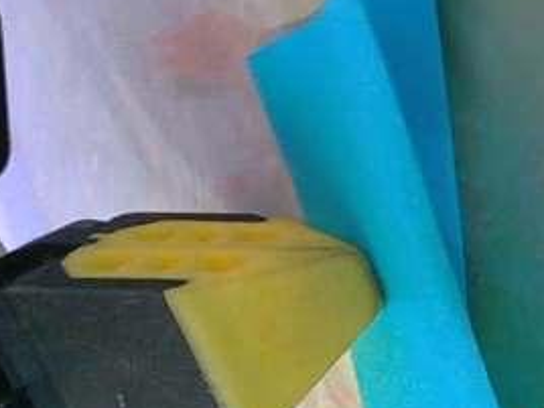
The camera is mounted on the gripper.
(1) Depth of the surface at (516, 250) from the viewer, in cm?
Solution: Its depth is about 12.0 centimeters.
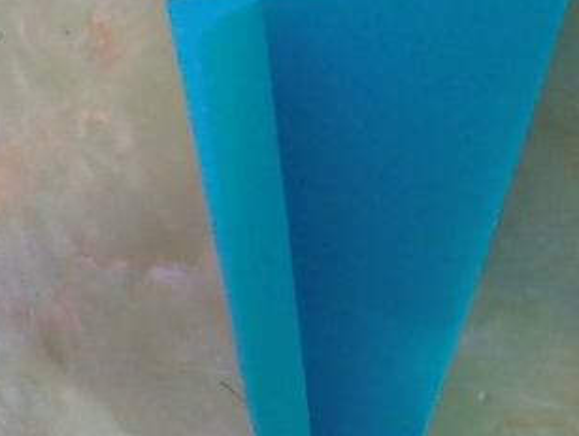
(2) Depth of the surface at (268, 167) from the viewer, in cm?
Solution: Its depth is about 12.0 centimeters.
